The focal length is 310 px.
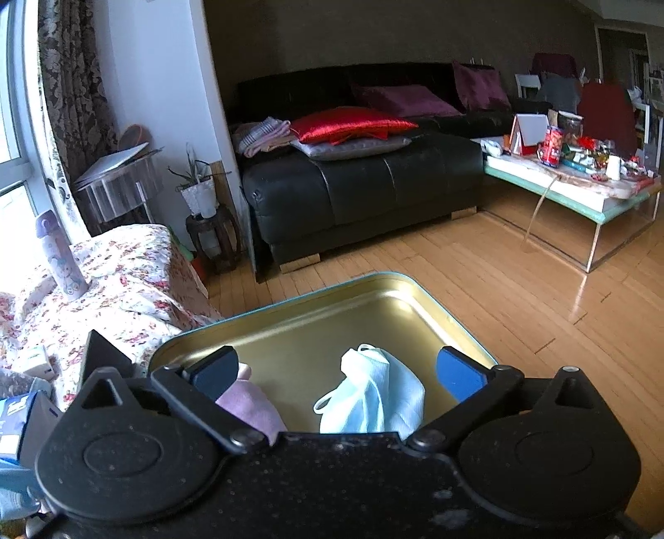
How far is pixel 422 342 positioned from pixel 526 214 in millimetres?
1262

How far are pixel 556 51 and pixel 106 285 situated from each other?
4699 millimetres

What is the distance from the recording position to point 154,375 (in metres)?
0.080

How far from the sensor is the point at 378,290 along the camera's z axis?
1.125 ft

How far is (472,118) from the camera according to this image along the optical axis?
5.696ft

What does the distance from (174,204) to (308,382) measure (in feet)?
3.640

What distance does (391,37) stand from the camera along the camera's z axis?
6.609 ft

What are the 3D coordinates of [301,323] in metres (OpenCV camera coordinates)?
(-0.041, 0.053, 0.328)

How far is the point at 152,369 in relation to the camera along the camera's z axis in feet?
0.835

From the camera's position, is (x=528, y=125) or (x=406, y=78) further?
(x=406, y=78)

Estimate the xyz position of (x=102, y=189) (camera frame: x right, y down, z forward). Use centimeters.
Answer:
(-72.9, -26.1, 72.5)

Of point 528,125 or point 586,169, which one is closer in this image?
point 586,169

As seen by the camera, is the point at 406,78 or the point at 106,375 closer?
the point at 106,375

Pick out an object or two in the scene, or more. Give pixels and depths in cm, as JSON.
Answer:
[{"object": "rectangular metal tin", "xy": [385, 285], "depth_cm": 34.1}, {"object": "small pink fabric pouch", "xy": [248, 406], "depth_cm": 19.2}, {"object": "crumpled light-blue face mask", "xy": [373, 393], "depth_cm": 19.5}]

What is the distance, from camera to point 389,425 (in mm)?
187

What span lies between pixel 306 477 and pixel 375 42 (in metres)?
2.763

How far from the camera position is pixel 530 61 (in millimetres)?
2441

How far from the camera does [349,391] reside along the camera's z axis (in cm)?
20.1
